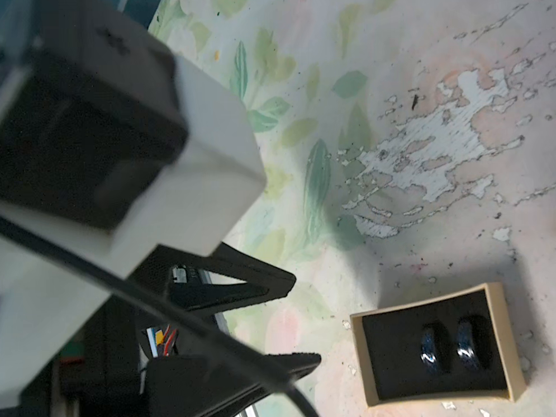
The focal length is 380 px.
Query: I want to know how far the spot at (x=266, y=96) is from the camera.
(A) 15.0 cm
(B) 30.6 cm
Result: (B) 30.6 cm
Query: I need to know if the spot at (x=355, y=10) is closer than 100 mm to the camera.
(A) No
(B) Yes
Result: (A) No
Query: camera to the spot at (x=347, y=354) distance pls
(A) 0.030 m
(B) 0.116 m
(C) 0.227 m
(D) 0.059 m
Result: (C) 0.227 m
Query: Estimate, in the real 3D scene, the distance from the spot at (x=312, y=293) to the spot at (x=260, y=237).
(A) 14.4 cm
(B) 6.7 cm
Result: (B) 6.7 cm
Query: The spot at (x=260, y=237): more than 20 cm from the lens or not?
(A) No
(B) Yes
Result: (B) Yes
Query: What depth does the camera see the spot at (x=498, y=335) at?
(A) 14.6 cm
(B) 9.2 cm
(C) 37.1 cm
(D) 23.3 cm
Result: (A) 14.6 cm
